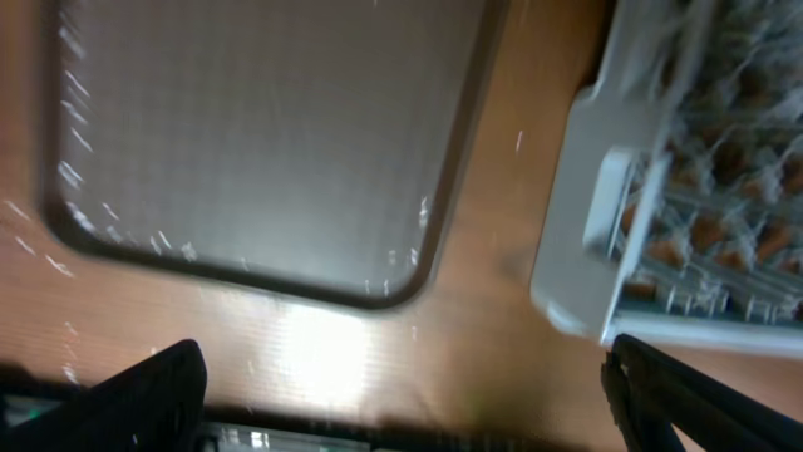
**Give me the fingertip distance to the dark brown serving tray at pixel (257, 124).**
250 millimeters

